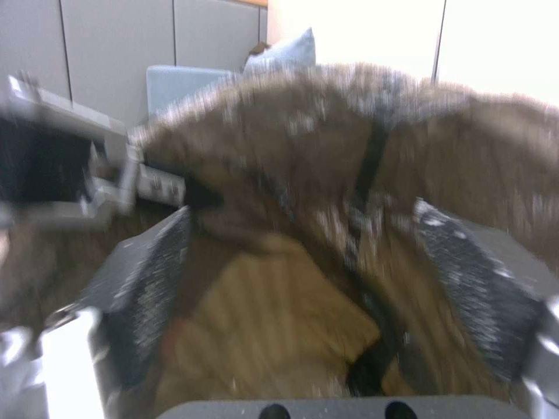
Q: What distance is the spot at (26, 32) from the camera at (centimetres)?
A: 122.2 cm
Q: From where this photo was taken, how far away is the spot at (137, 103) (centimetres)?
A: 149.3 cm
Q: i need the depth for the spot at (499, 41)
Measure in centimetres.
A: 67.0 cm
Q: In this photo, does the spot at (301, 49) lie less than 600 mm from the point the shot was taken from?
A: no
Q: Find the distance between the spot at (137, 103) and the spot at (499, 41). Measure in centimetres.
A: 153.3 cm
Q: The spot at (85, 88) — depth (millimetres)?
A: 1369 mm
